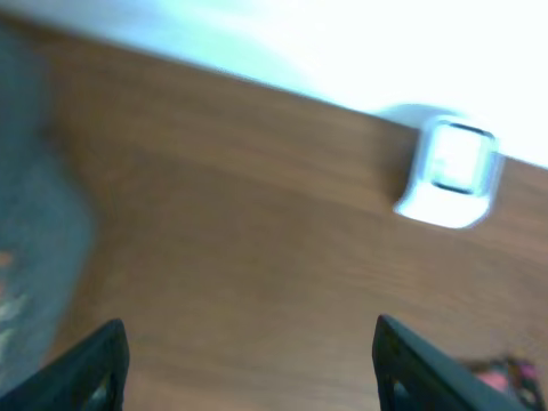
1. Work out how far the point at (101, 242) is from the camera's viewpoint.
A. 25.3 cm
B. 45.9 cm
B
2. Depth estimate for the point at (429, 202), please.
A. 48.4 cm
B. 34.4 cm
A
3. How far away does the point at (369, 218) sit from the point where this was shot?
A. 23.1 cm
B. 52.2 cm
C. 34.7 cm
B
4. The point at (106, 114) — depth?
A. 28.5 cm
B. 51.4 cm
B
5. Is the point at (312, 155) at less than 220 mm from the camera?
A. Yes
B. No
B
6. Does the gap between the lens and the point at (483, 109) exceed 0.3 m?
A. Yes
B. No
A
